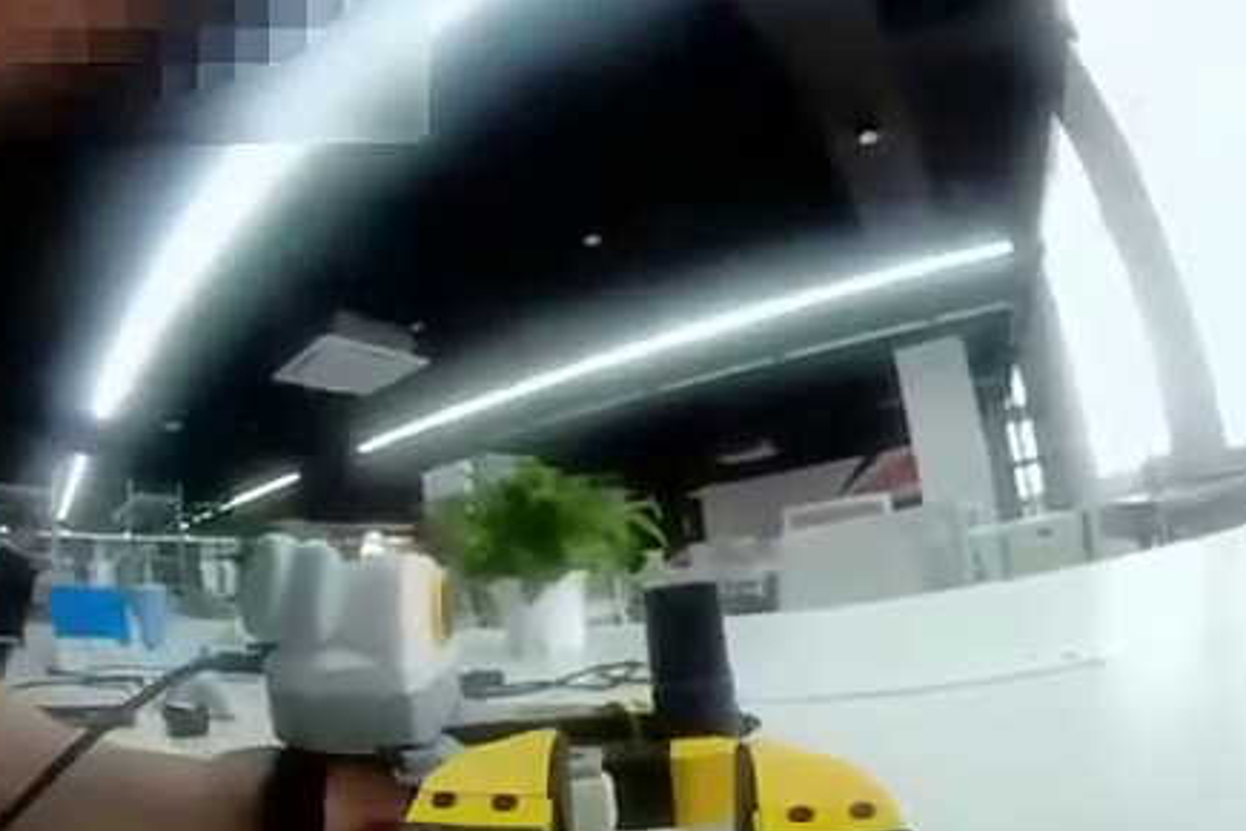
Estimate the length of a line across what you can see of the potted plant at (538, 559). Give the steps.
Actual size ≈ 28.2 cm
Opposite edges: (489, 593), (629, 498)
Size in the image = √((629 - 489)² + (593 - 498)²) = 169 px
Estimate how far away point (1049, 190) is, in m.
2.852
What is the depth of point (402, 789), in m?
0.156
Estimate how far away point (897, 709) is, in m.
0.379
